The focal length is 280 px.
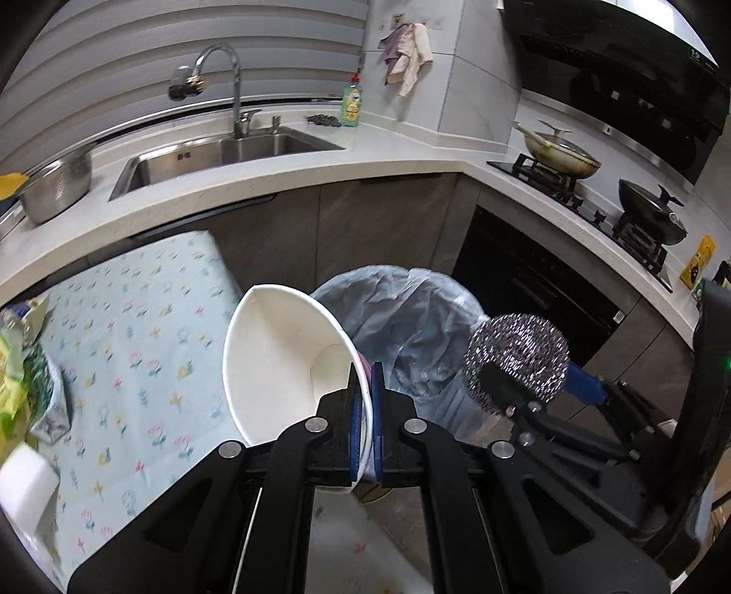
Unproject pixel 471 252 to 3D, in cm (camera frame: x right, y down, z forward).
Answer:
(36.2, -15.4, 92.4)

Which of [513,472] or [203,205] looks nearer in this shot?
[513,472]

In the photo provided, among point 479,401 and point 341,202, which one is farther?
point 341,202

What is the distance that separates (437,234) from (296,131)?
2.003ft

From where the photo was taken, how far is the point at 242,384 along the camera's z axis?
0.126m

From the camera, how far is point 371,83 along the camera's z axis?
943mm

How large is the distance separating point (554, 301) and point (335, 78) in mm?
1192

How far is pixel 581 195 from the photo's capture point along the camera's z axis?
0.928 m

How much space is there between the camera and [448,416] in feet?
1.109

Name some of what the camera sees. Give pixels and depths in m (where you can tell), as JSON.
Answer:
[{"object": "L-shaped white counter", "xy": [389, 151], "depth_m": 0.685}, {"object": "crumpled green-and-yellow wrapper", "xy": [18, 366]}, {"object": "black oven", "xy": [539, 283], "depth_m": 0.748}, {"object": "white block", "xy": [25, 485]}, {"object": "table", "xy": [137, 329], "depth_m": 0.251}, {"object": "hob", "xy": [586, 205]}]

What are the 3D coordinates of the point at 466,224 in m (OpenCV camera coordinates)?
(0.338, -0.247, 0.895)

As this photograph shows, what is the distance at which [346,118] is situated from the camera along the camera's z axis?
0.907 m

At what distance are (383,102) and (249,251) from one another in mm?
855

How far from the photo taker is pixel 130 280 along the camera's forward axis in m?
0.306

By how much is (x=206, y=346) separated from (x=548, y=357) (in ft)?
0.996

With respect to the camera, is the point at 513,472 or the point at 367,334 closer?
the point at 513,472

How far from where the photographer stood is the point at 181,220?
0.402m

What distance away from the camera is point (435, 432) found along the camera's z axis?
0.074 metres
